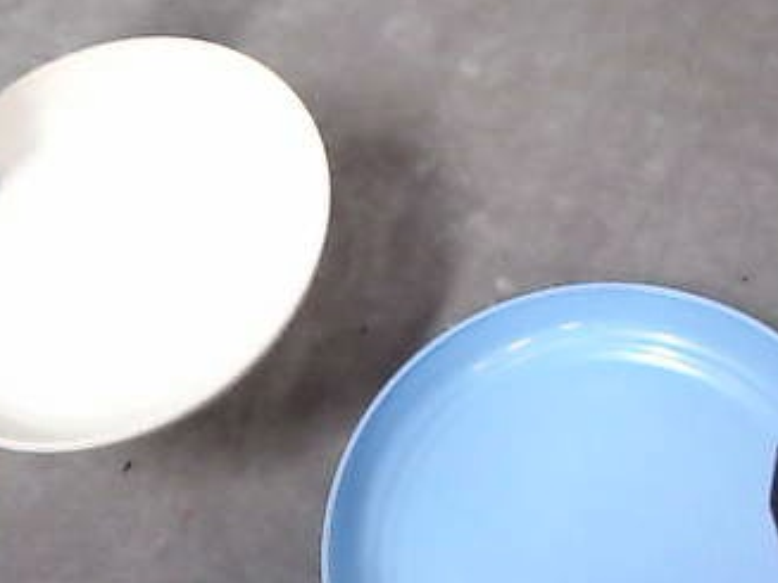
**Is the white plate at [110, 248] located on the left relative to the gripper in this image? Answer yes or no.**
yes

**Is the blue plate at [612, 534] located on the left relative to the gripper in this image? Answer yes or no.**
no

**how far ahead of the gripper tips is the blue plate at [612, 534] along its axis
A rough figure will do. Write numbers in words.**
twenty-two centimetres

